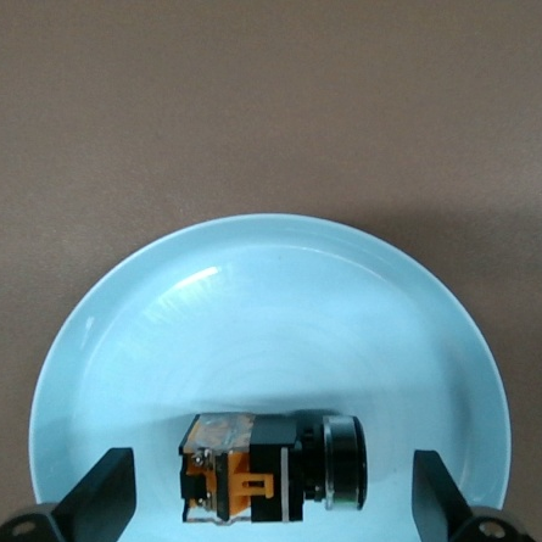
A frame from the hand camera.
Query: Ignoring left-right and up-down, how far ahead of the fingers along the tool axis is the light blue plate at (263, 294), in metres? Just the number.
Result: 0.029
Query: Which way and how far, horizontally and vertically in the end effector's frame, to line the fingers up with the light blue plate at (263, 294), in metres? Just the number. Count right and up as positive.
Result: -0.006, 0.061
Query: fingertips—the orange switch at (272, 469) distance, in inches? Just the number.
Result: 0.1
